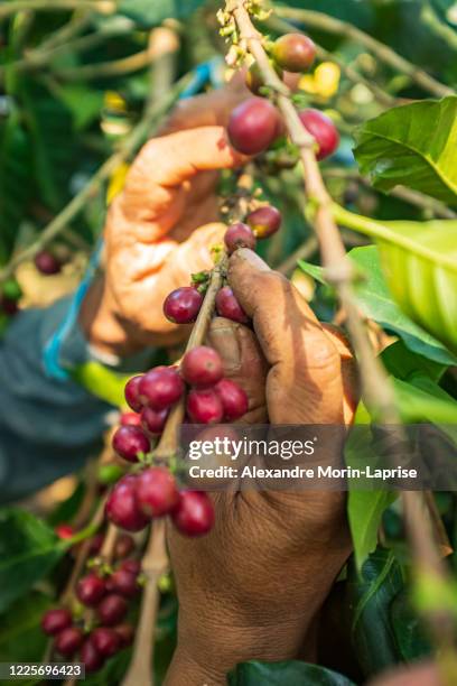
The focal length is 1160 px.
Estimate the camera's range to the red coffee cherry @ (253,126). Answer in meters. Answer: 0.30 meters
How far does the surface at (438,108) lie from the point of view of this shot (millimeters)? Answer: 298 millimeters
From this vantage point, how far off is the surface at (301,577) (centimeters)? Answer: 30 centimeters
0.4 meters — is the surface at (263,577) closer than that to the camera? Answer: yes
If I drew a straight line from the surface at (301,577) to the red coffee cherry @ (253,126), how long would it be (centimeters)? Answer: 12 centimeters
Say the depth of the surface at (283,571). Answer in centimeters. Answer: 30 centimeters
